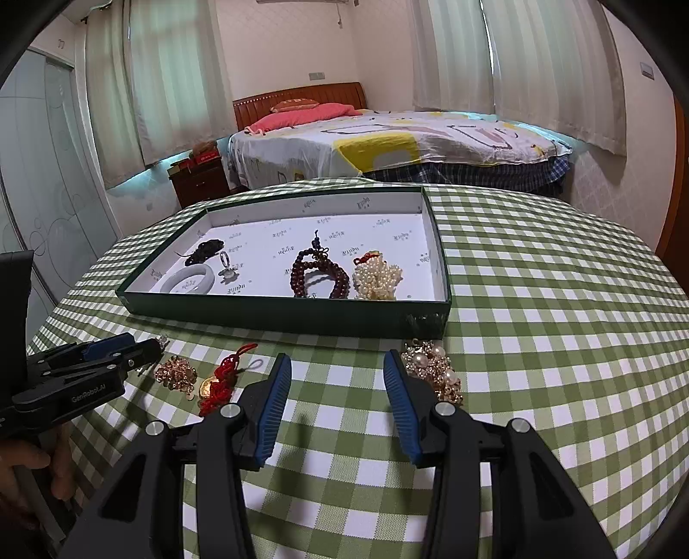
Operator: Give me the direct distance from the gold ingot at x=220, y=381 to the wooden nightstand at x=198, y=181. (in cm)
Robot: 219.3 cm
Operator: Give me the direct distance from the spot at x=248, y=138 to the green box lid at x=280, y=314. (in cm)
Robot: 177.7 cm
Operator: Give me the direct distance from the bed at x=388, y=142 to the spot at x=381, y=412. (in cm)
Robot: 58.2 cm
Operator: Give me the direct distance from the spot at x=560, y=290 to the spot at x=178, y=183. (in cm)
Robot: 232.9 cm
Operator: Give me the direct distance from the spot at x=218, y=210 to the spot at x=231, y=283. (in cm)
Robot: 18.8 cm
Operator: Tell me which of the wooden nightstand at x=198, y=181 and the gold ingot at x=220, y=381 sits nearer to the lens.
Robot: the gold ingot
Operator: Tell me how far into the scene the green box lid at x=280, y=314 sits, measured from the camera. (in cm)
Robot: 17.9 cm
